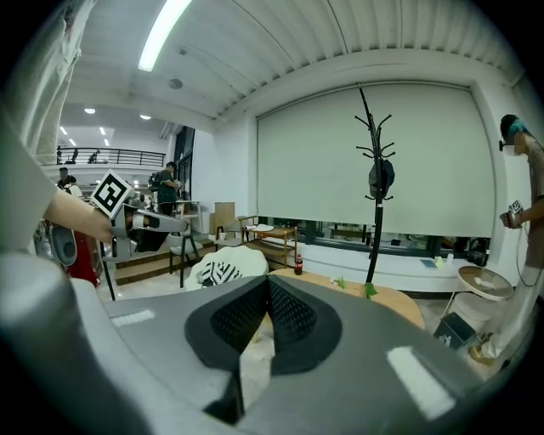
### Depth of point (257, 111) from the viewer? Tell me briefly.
Somewhere near 1.91 m.

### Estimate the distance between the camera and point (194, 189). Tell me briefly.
Roughly 3.24 m.

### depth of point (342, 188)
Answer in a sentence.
It's about 1.38 m away.

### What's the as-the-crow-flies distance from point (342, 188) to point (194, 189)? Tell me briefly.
About 3.47 m.

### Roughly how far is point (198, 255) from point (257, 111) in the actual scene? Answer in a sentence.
That's roughly 2.42 m.

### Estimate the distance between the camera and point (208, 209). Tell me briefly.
Looks like 2.80 m.

